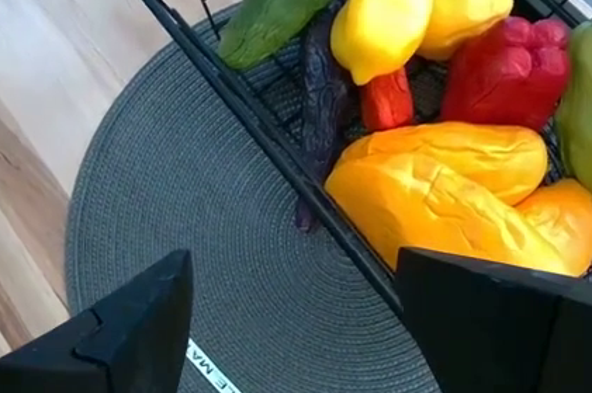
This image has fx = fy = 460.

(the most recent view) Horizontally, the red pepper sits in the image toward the right.
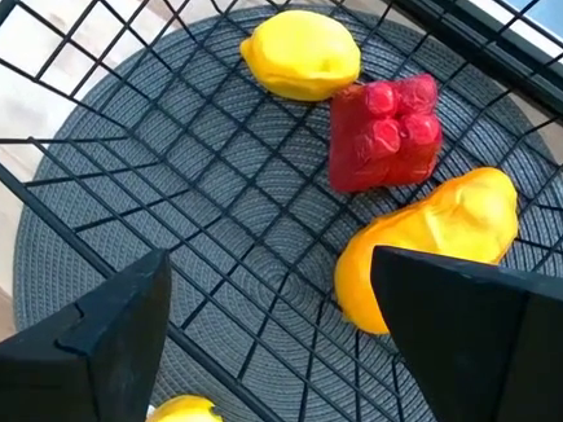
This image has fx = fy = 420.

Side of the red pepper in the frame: right.
